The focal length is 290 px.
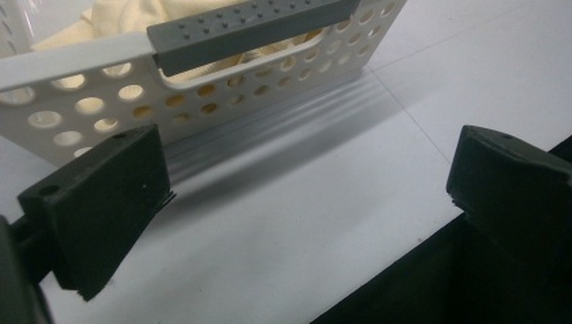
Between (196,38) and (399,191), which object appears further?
(399,191)

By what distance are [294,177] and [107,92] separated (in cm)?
9.8

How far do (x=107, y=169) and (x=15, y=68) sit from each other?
0.040 metres

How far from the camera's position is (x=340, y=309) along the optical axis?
0.454 feet

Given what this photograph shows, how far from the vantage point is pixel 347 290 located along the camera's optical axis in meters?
0.143

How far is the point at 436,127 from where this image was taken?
7.59 inches

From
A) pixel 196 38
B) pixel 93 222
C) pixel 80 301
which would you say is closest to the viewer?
pixel 93 222

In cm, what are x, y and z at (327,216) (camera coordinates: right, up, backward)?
(2.2, -2.9, -15.8)

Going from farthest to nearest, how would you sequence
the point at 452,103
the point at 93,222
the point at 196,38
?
the point at 452,103 > the point at 196,38 > the point at 93,222

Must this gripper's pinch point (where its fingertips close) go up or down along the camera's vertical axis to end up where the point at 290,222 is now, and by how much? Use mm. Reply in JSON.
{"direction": "down", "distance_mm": 36}

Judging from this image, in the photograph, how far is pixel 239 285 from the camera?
0.138 metres

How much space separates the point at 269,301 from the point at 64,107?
11.4 centimetres

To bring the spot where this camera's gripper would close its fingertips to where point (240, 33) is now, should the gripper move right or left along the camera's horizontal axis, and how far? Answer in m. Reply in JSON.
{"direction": "left", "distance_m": 0.019}

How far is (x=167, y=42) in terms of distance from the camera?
0.086 meters

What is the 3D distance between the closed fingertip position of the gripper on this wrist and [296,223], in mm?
59

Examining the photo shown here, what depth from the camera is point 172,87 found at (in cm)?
11.6

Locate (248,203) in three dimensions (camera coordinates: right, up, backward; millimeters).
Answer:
(-20, -22, -156)

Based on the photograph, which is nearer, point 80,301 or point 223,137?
point 80,301

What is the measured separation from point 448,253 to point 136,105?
0.556 ft

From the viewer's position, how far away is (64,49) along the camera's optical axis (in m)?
0.079

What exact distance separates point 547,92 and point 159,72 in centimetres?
27.0

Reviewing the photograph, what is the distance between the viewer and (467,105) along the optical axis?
205 millimetres

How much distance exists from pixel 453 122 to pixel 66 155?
221 millimetres

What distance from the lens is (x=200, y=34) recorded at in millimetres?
89

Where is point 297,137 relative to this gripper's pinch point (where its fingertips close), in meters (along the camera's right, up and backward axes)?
(0.002, 0.011, -0.069)

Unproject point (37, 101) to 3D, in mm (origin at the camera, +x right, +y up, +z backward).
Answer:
(-79, 19, -93)

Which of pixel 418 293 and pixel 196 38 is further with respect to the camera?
pixel 418 293
